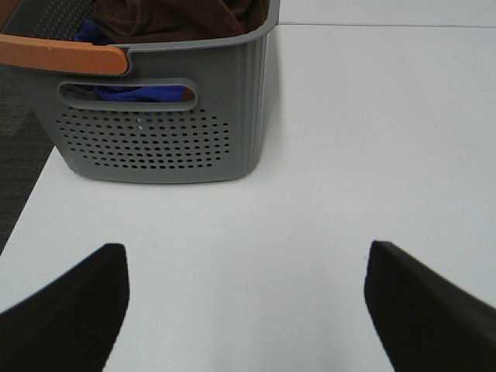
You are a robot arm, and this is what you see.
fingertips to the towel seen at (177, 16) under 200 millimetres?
No
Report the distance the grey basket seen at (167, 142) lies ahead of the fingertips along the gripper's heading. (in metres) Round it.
0.28
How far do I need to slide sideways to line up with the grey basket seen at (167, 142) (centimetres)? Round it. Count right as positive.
-8
